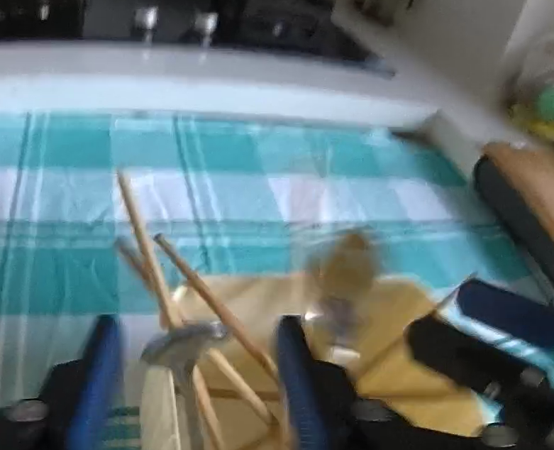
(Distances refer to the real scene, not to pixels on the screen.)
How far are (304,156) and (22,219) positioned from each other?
33.9 centimetres

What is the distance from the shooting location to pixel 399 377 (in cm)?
23.9

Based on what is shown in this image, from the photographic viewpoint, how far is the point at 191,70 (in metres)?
0.515

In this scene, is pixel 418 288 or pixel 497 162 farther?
pixel 497 162

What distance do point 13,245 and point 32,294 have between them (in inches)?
2.15

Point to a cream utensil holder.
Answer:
[170, 448]

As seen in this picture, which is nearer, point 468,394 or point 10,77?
point 468,394

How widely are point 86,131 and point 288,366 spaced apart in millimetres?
428

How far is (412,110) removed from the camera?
0.658 m

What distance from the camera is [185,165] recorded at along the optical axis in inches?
18.26

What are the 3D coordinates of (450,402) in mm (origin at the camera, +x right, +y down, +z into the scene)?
(99, 96, 217)

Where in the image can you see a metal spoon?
(188, 338)

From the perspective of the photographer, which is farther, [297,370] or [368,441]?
[297,370]

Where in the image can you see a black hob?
(128, 8)

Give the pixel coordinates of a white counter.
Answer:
[71,79]

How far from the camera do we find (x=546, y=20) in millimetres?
721

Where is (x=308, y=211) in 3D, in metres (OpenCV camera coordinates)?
(0.034, -0.014, 0.474)

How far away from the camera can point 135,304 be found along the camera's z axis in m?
0.326

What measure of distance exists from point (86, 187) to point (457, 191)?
504 millimetres

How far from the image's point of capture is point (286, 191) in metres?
0.487

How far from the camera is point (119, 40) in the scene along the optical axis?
1.719ft
